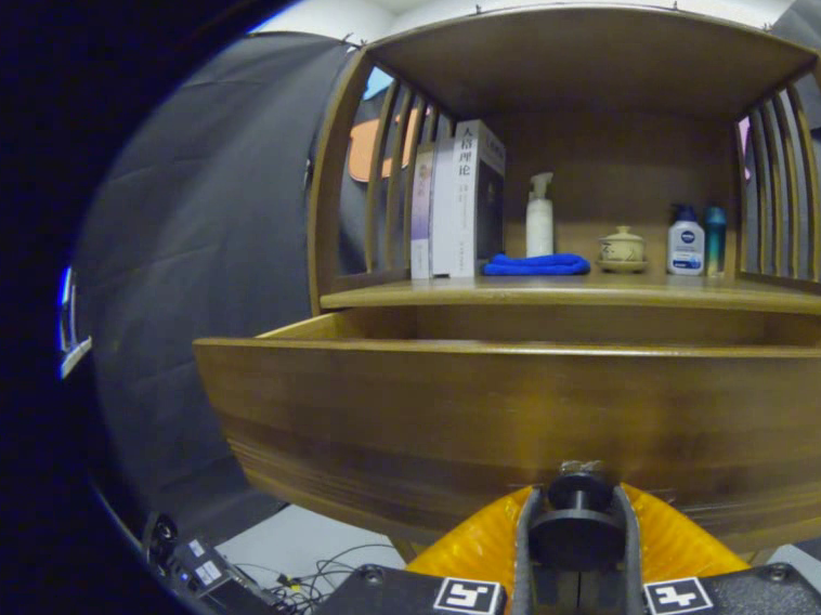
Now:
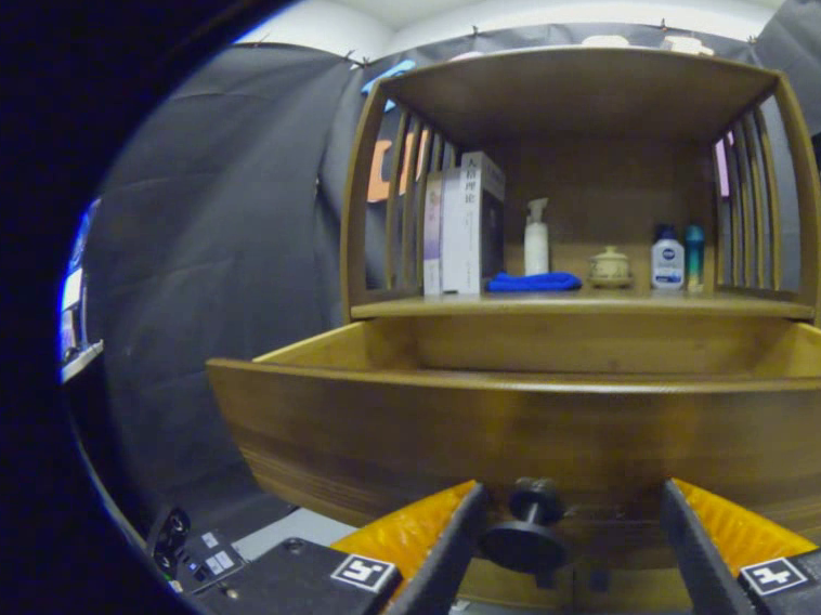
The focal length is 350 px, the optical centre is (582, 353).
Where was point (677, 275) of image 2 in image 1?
[696, 260]
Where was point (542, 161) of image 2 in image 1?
[546, 134]
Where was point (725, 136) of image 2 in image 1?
[751, 114]
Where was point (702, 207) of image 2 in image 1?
[723, 188]
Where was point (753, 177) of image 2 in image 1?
[786, 156]
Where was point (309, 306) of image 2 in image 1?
[296, 299]
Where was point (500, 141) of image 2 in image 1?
[501, 113]
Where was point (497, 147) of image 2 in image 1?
[497, 119]
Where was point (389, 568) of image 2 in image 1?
on the gripper
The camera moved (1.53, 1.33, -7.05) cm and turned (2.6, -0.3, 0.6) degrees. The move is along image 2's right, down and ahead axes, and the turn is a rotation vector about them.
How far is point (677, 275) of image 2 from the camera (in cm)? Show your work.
Match in image 1: (696, 260)
Lens distortion: too large to triangulate
Estimated depth ≈ 63.5 cm
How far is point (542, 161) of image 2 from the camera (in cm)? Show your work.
Match in image 1: (546, 134)
Lens distortion: too large to triangulate
Estimated depth ≈ 61.3 cm
